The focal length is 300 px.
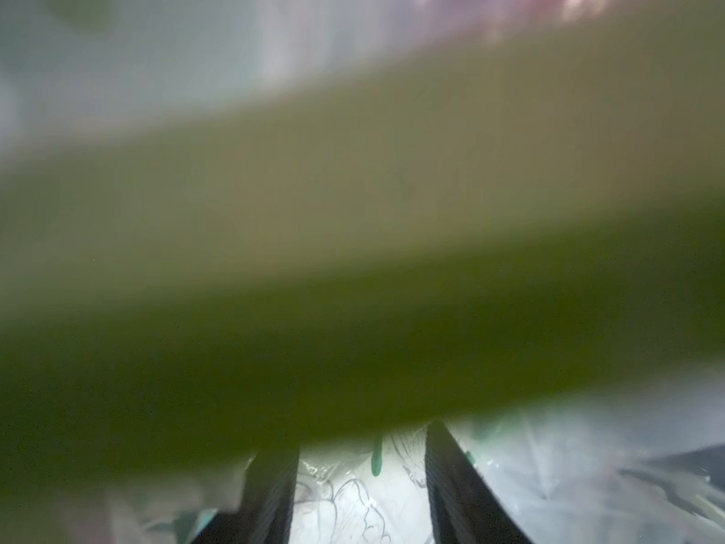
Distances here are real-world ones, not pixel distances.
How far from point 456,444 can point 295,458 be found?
0.068 metres

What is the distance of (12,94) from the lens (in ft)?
0.197

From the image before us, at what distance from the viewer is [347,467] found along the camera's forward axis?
13.6 centimetres

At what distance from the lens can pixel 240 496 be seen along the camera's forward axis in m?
0.067

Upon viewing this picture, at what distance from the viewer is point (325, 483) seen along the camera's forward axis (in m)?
0.128

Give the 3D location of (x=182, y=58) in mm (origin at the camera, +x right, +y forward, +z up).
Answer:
(-45, 76, 50)

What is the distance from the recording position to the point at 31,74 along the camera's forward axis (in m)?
0.060

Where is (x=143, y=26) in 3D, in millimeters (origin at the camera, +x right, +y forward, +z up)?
(-50, 69, 52)

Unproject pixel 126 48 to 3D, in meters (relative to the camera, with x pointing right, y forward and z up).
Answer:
(-0.054, 0.069, 0.048)

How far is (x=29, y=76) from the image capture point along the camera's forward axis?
0.060 meters

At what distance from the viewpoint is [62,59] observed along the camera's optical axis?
0.207 feet

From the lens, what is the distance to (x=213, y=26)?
76 millimetres

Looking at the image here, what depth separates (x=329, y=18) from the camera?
94 millimetres
